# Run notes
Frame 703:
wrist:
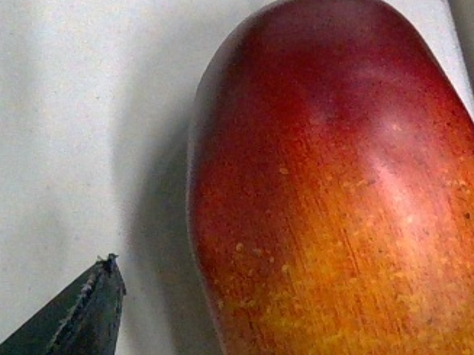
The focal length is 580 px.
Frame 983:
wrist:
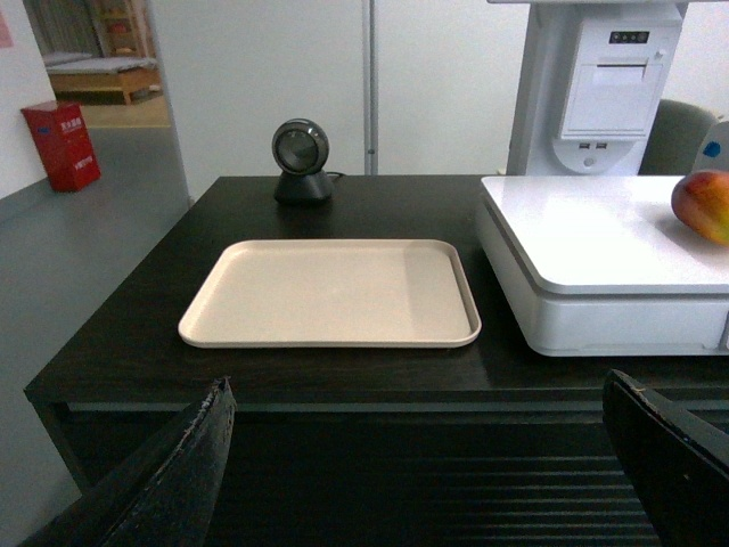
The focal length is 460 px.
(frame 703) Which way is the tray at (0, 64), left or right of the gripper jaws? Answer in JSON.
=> {"value": "left"}
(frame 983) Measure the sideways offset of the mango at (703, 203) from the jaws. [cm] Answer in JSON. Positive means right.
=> {"right_cm": 29.4}
